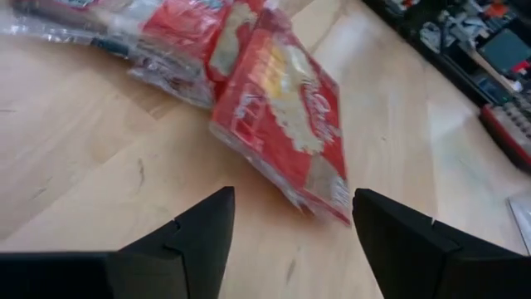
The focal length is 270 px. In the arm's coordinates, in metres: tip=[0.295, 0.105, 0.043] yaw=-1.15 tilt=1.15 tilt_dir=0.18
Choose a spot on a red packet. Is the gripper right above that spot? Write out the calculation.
Red packet: pixel (282, 116)
Where the gripper would land: (241, 241)
Offset right in the image ≈ 0.005 m
Offset up in the image ≈ 0.066 m
Image right, in the arm's axes = (cos(yaw), sin(yaw)) = (cos(-1.15), sin(-1.15)) = (0.408, -0.913)
Image up, in the arm's axes = (-sin(yaw), cos(yaw)) = (0.913, 0.408)
Move = offset right × image right + offset up × image up = 0.005 × (0.408, -0.913) + 0.066 × (0.913, 0.408) = (0.062, 0.022) m
Target = tip + move = (0.295, 0.105) + (0.062, 0.022) = (0.357, 0.127) m
Length of the move = √(0.062² + 0.022²) = 0.066 m
Lined up (within 0.02 m)? 0.066 ≥ 0.02, so no
